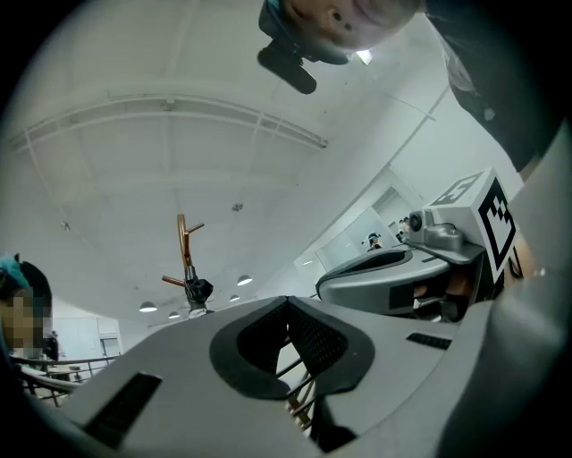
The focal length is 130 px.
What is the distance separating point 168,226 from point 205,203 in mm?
1099

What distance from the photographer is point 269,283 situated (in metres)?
5.773

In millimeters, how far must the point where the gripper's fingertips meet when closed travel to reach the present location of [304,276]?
4743

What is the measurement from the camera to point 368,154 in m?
2.081

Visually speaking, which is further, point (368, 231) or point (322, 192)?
point (368, 231)

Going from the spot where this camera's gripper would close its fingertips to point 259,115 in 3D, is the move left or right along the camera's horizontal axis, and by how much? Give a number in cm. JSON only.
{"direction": "left", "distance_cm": 38.5}

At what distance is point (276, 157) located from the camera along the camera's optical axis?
8.283 ft

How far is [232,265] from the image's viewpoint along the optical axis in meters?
4.983

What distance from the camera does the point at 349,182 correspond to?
244.7 centimetres

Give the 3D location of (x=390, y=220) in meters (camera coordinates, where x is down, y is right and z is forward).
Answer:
(-0.356, 3.713, 4.120)

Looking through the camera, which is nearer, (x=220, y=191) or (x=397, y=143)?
(x=397, y=143)

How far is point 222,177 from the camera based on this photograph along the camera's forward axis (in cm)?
234.6

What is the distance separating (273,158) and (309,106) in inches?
46.30

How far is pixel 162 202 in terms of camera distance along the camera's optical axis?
2.062 m

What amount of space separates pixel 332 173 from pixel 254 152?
1.643 metres

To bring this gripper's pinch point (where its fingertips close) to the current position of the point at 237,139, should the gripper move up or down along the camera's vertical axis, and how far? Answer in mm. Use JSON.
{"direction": "up", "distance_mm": 1533}

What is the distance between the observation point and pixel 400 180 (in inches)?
119.58

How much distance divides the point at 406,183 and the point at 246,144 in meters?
4.054

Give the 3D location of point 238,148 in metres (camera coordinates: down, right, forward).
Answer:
(-1.396, -0.817, 2.035)

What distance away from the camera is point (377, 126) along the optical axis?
1.831m

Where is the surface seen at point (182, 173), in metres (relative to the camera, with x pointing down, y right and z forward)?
(-0.983, -1.765, 1.880)

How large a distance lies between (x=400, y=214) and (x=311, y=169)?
3.549 meters

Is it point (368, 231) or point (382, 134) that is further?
point (368, 231)

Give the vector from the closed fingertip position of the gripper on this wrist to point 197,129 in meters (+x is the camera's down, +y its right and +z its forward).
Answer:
(-1.510, -1.272, 1.357)

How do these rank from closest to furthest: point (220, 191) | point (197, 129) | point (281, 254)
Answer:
1. point (197, 129)
2. point (220, 191)
3. point (281, 254)

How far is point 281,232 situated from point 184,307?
591.2cm

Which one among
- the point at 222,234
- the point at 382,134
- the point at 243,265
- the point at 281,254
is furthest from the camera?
the point at 243,265
